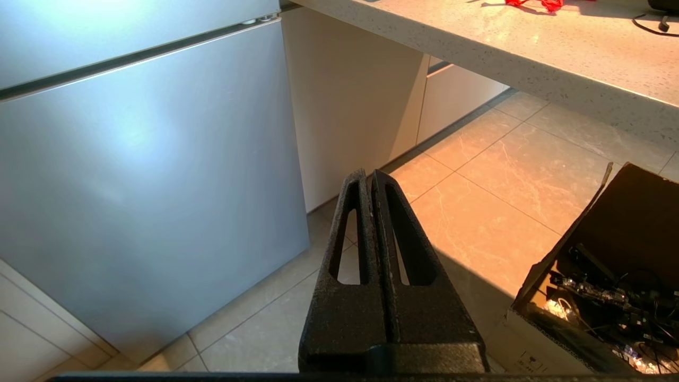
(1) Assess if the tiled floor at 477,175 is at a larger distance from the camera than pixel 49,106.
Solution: Yes
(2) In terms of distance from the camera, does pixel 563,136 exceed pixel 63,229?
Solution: Yes
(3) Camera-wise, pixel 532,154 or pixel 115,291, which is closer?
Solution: Pixel 115,291
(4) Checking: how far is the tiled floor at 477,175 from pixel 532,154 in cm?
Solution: 31 centimeters
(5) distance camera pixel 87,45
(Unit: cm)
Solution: 49 centimeters
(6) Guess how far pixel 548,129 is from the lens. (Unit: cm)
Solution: 167 centimeters
